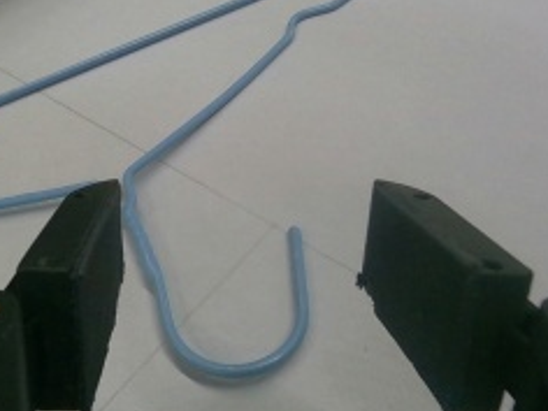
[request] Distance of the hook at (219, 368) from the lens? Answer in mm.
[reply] Roughly 159 millimetres.
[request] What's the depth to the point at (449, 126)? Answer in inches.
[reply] Around 9.0 inches.
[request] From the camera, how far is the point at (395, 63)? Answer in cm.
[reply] 25.8 centimetres.
